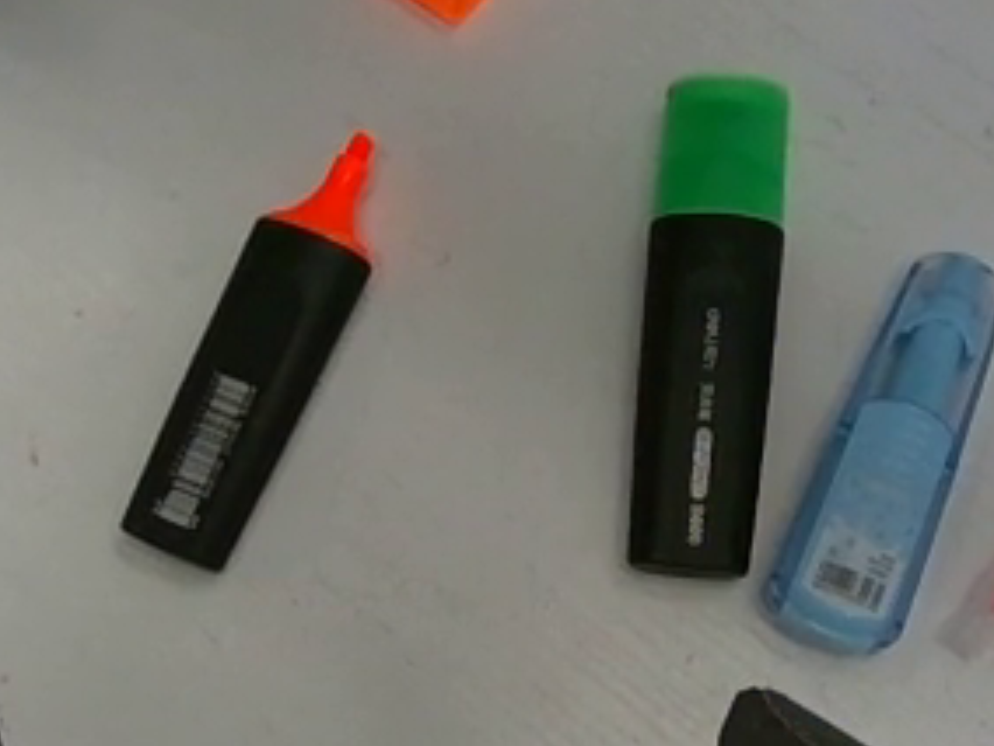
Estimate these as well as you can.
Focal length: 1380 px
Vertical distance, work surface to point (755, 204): 1.5 cm
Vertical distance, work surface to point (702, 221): 1.6 cm
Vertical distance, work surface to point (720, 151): 1.6 cm
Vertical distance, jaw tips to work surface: 12.8 cm
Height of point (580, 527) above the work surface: 0.0 cm
